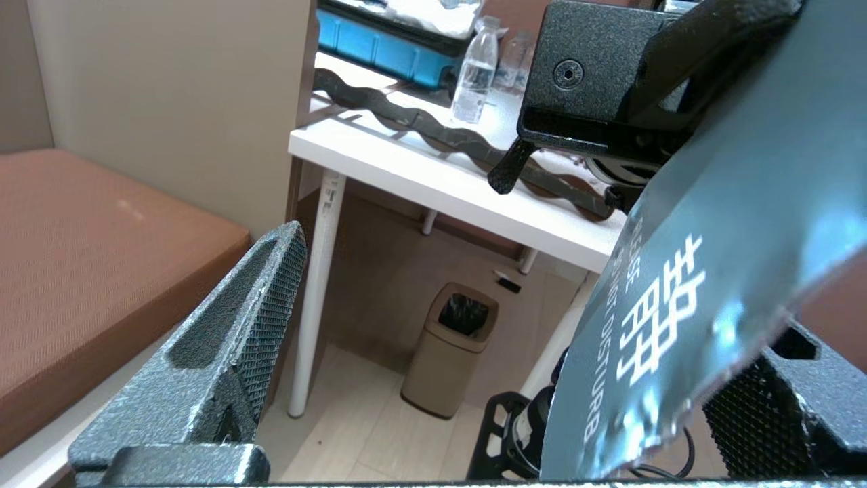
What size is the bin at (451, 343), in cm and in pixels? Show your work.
Actual size ≈ 34.1 cm
Endpoints: (425, 410), (473, 289)
Size in the image = sqrt((473 - 425)^2 + (410 - 289)^2) = 130 px
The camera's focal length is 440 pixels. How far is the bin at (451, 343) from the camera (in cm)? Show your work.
Distance = focal length * actual size / size in the image = 440 * 34.1 / 130 = 115.4 cm
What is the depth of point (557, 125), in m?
0.173
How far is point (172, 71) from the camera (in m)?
0.694
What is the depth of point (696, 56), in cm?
12.0
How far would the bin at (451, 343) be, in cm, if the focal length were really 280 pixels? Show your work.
Distance = focal length * actual size / size in the image = 280 * 34.1 / 130 = 73.4 cm
